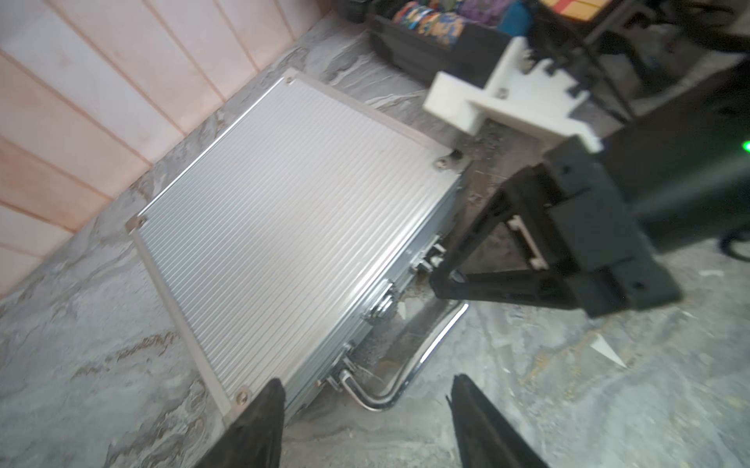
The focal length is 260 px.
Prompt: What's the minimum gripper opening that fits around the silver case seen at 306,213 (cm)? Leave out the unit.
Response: 20.9

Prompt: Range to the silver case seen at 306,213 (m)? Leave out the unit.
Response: 0.193

